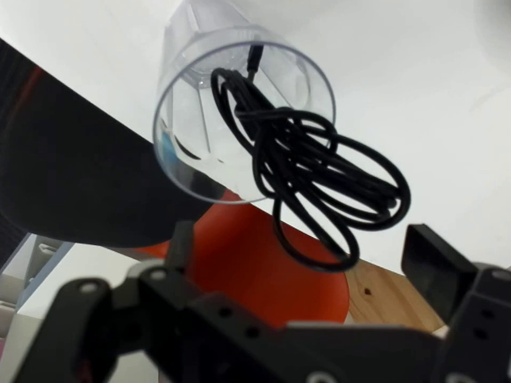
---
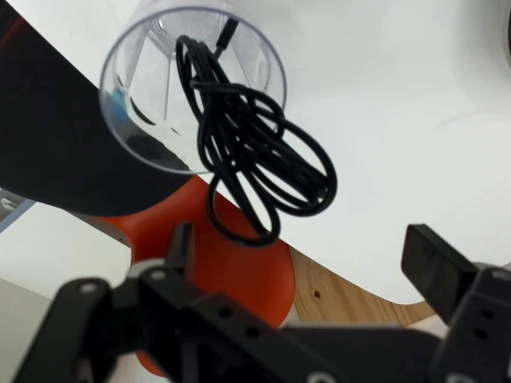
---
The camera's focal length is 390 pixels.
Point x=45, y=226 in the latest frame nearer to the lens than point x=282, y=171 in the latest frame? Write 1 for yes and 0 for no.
0
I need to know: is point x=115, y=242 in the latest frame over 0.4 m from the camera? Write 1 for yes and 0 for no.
1
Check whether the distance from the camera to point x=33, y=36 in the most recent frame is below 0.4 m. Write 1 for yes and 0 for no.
0
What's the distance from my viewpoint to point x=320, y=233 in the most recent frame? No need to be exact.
Point x=320, y=233 in the most recent frame sits about 0.53 m away.
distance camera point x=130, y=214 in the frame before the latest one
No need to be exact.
Depth: 0.80 m.
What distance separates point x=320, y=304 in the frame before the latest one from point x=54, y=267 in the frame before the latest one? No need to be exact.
My estimate is 0.65 m.
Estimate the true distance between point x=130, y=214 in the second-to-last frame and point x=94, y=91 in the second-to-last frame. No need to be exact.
I get 0.52 m.
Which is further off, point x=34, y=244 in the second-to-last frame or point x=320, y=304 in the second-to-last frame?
I think point x=34, y=244 in the second-to-last frame.
